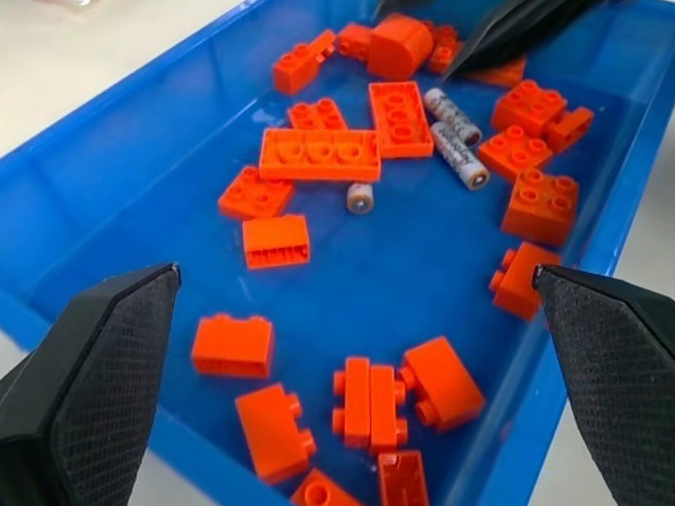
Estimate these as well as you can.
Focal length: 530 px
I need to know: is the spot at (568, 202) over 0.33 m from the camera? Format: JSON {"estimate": false}
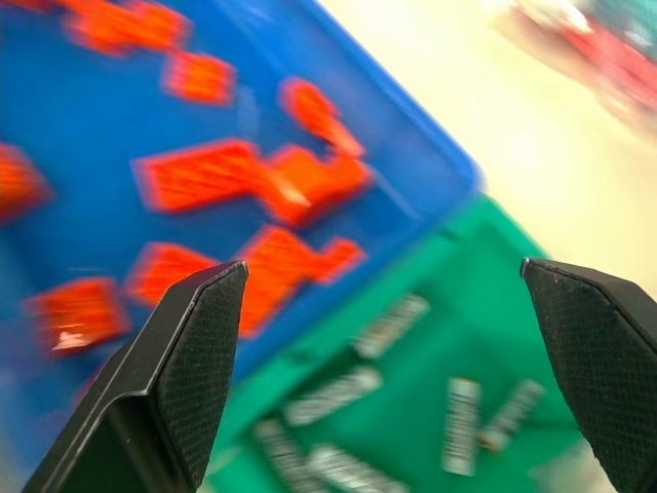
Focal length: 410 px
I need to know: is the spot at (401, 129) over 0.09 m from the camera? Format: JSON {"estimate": true}
